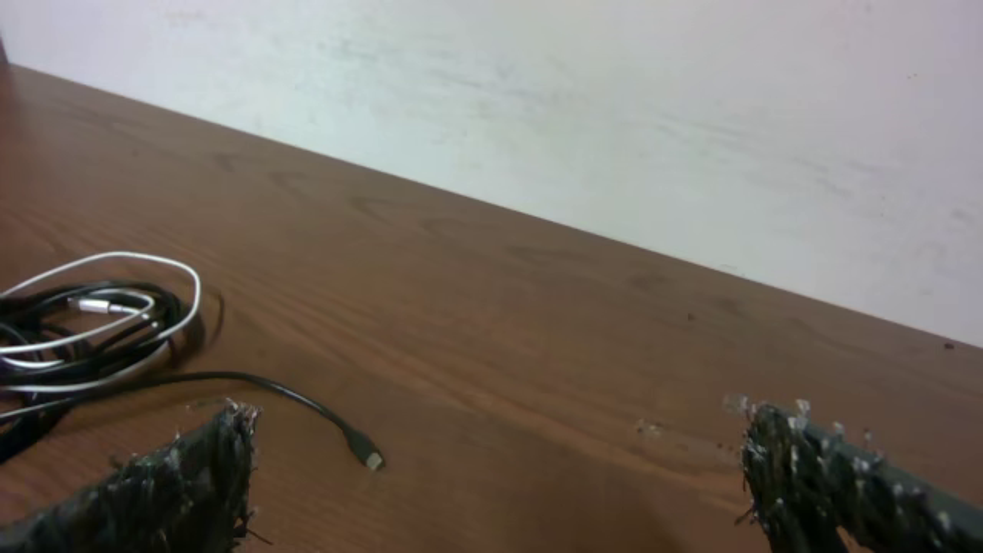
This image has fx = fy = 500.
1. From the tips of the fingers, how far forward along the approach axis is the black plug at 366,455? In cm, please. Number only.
14.5
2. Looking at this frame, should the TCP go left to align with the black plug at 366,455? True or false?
true
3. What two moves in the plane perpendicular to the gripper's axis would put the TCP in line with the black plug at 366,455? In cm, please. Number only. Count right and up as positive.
(-7.1, -14.3)
